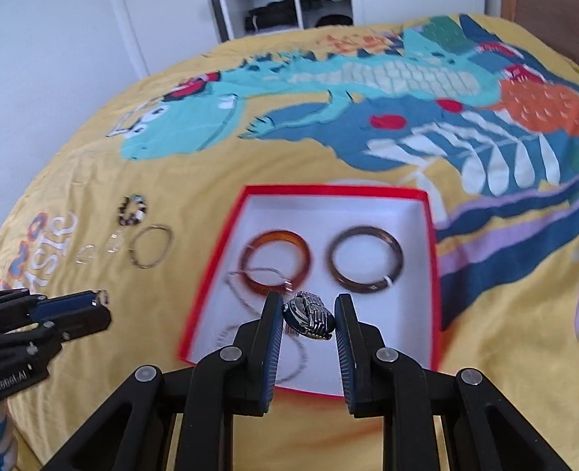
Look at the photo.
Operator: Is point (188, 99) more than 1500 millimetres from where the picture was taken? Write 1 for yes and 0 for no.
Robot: 0
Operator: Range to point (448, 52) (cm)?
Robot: About 60.0 centimetres from the camera.
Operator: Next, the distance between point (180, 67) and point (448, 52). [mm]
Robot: Approximately 1016 millimetres.
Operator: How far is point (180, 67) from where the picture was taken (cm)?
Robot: 96.9 centimetres.
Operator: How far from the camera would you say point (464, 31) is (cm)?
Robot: I'd say 58.0 centimetres.
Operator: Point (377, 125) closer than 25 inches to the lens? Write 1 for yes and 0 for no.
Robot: 1
